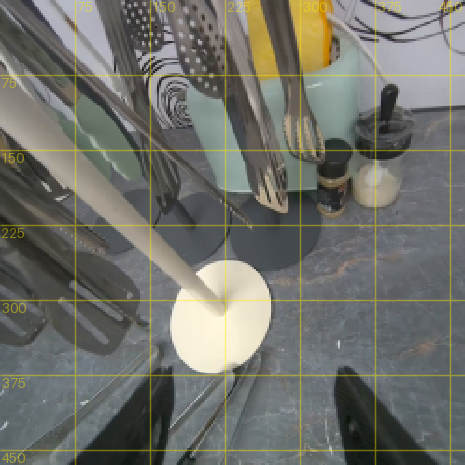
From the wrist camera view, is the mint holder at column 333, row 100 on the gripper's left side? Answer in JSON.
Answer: {"value": false}
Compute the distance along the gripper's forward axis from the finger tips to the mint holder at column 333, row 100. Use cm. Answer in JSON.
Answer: {"value_cm": 26.2}
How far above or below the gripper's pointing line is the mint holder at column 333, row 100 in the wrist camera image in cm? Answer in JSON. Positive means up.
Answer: {"up_cm": 8.1}
